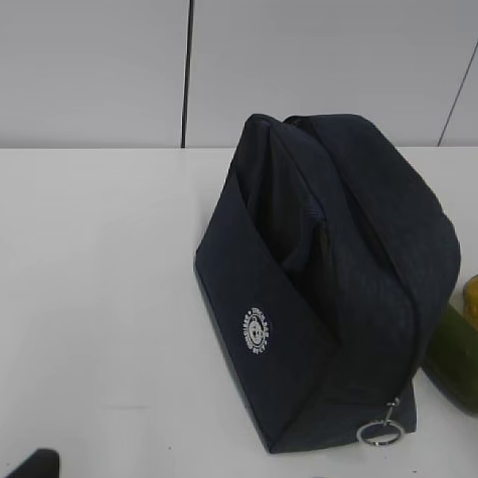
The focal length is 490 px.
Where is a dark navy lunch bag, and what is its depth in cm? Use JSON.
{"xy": [327, 292], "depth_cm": 31.0}
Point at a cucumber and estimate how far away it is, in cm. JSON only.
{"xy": [459, 358], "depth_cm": 40.0}
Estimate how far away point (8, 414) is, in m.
0.39
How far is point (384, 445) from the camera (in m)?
0.38
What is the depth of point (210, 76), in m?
0.62
